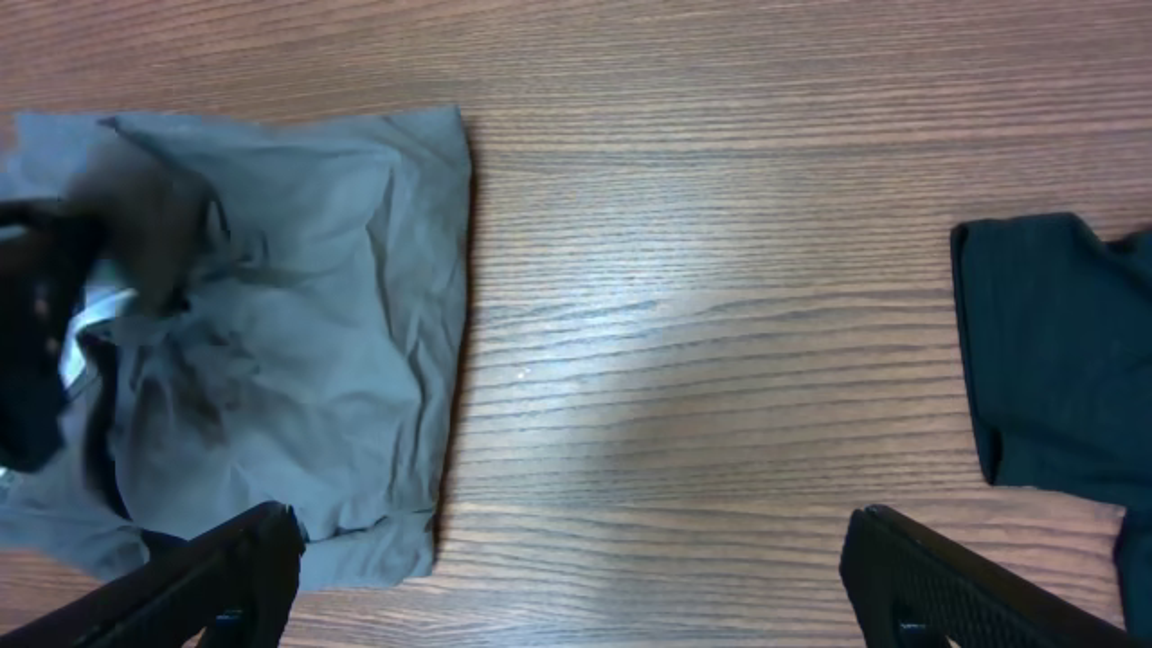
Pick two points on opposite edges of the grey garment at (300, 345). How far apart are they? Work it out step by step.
Physical size ≈ 18.4 cm
Opposite edges: (112, 341), (457, 350)
Size in the image = √((457 - 112)² + (350 - 341)²) = 345 px
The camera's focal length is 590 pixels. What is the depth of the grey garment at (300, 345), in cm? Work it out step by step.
Distance from the camera = focal length · physical size / size in the image = 590 · 18.4 / 345 = 31.5 cm
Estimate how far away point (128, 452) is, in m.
0.303
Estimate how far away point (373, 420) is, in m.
0.303
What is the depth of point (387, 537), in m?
0.310
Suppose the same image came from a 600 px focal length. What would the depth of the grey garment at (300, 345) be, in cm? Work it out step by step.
Distance from the camera = focal length · physical size / size in the image = 600 · 18.4 / 345 = 32.0 cm
